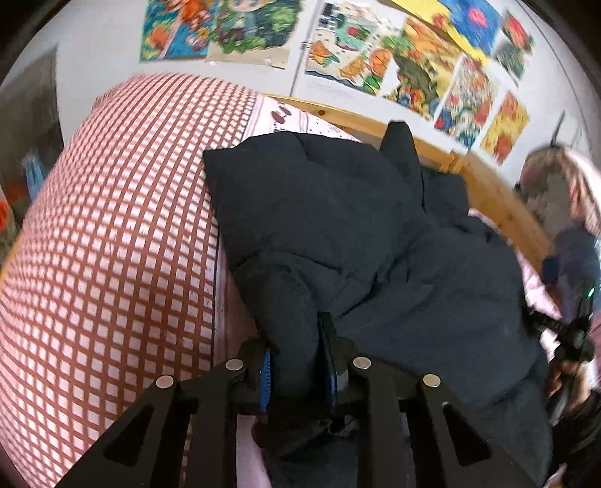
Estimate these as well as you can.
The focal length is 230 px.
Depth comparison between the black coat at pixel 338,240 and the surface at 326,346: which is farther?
That would be the black coat at pixel 338,240.
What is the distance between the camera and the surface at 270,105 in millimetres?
217mm or so.
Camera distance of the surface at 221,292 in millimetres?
Its depth is about 130mm.
